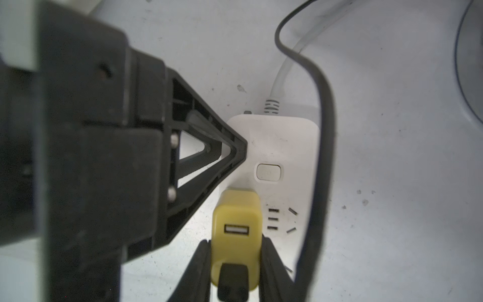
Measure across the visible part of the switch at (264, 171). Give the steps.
True size ≈ 2.1 cm
Edges: (256, 171), (280, 173)
Apparent size = √((280 - 256)² + (173 - 171)²) = 24 px
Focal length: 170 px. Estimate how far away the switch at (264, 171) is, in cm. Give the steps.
Depth = focal length × true size / apparent size = 170 × 2.1 / 24 = 14.9 cm
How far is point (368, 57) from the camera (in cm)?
14.6
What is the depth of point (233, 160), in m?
0.121
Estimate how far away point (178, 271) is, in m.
0.164
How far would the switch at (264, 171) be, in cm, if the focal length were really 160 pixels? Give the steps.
Depth = focal length × true size / apparent size = 160 × 2.1 / 24 = 14.0 cm
